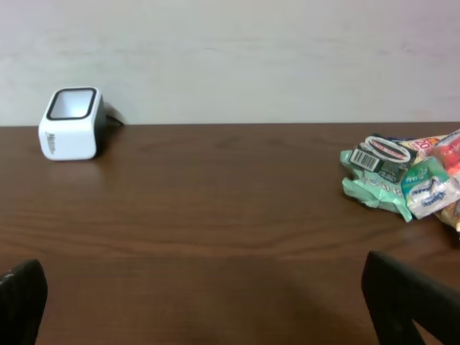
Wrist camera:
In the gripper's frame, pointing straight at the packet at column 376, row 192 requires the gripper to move down.
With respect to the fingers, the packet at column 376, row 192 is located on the right.
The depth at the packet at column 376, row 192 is 36.8 cm.
